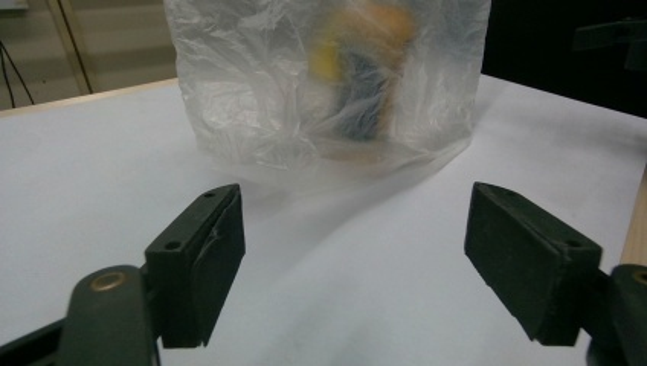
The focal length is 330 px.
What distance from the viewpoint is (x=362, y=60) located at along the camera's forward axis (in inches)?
9.29

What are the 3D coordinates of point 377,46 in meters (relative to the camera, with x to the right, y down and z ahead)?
(0.039, -0.099, 0.238)

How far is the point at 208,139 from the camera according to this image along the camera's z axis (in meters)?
0.225

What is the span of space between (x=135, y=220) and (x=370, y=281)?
0.564 ft

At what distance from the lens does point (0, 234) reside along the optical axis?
0.713ft

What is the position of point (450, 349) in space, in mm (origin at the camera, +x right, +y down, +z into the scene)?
(69, 90, 178)

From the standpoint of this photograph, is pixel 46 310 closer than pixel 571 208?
Yes

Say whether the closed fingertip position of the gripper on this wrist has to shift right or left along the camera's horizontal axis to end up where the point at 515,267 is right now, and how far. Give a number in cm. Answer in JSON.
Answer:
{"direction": "right", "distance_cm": 3.7}

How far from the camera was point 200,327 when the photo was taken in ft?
0.224

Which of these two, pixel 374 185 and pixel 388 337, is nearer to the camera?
pixel 388 337

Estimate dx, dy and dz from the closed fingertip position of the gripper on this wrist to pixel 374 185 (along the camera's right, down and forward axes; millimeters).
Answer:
(35, -6, 178)

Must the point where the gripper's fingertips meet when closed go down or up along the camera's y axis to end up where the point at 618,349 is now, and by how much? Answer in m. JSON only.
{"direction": "down", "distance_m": 0.023}

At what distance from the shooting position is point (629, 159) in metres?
0.369

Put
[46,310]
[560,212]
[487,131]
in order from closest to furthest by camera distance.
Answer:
[46,310], [560,212], [487,131]

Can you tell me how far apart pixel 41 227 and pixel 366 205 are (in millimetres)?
233

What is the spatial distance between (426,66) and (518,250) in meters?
0.252

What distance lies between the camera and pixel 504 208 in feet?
0.276

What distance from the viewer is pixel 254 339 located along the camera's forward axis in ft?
0.569

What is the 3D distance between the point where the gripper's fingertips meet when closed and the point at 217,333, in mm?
115

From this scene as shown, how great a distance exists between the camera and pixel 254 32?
19.8cm

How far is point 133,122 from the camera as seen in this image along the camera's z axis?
1.163 ft

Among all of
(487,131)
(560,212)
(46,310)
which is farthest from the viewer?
(487,131)

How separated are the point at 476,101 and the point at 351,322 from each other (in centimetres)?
40.2

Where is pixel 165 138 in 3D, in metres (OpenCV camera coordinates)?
(-0.161, -0.046, 0.335)

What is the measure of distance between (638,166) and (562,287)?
414 millimetres

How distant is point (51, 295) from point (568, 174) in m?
0.433

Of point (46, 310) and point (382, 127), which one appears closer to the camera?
point (46, 310)
